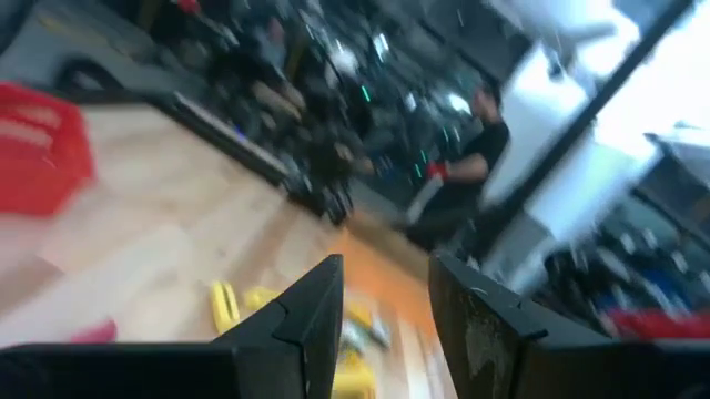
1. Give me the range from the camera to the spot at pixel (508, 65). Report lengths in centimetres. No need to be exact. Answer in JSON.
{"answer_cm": 401}
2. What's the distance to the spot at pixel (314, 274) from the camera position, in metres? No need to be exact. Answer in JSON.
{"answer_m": 0.09}
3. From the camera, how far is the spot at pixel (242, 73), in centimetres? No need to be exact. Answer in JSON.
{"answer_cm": 384}
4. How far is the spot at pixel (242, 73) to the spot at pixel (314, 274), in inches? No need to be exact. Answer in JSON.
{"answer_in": 165}
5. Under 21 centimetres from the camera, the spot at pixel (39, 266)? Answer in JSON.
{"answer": false}
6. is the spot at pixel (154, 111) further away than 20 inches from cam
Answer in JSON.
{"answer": true}
